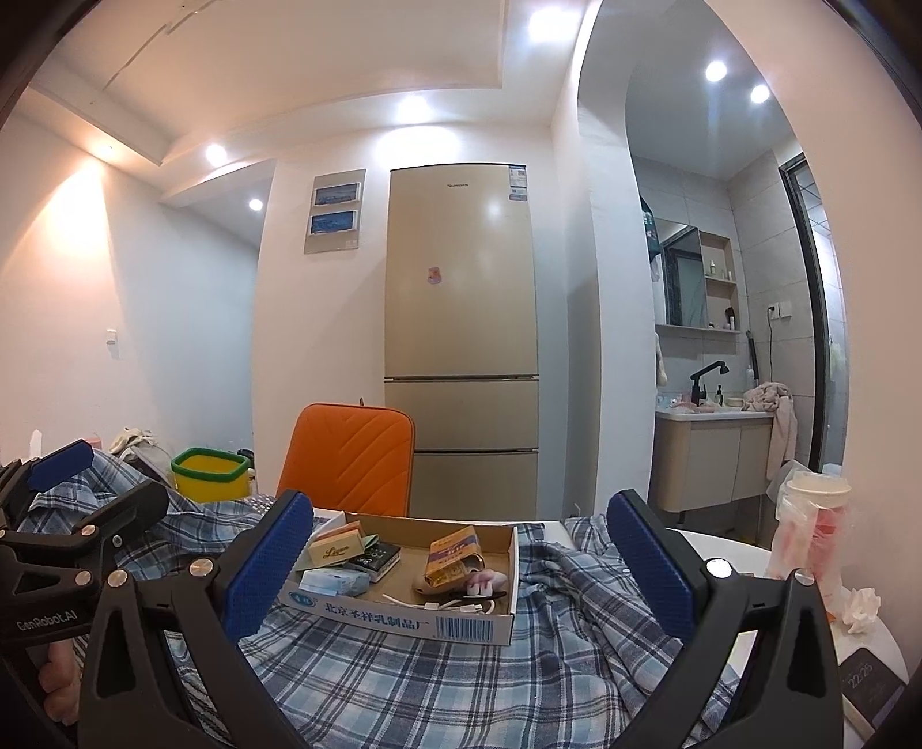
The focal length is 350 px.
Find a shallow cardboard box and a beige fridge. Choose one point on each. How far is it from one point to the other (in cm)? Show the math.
Shallow cardboard box: pixel (369, 612), depth ≈ 26.3 cm
Beige fridge: pixel (459, 287), depth ≈ 115.7 cm
Gap in the image plane ≈ 54.6 cm
Depth gap = 115.7 − 26.3 = 89.4 cm
Straight-line distance = √(gap in the image plane² + depth gap²) = √(54.6² + 89.4²) = 104.8 cm
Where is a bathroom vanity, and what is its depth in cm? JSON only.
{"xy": [709, 458], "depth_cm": 119.3}
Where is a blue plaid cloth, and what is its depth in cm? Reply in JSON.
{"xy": [587, 654], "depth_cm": 21.8}
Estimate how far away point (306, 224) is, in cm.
168.1
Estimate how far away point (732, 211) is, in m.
1.558
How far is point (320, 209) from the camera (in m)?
1.673
